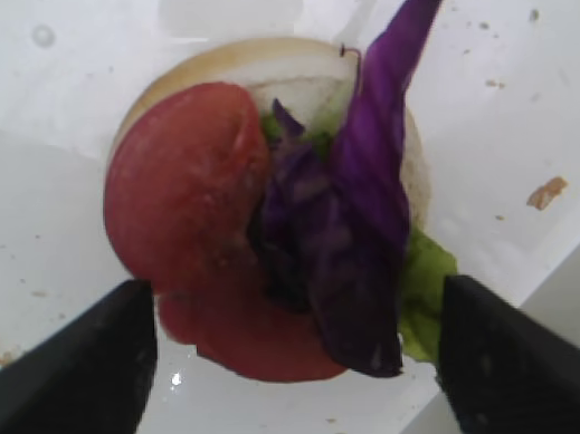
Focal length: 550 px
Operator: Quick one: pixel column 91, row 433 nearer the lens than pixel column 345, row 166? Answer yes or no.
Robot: Yes
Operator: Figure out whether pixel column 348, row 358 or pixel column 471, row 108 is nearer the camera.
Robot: Pixel column 348, row 358
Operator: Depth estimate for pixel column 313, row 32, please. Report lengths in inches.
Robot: 6.1 inches
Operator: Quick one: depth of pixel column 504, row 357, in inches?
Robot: 3.6 inches
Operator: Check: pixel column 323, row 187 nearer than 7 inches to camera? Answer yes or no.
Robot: Yes
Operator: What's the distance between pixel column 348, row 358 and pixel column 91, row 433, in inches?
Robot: 2.7 inches
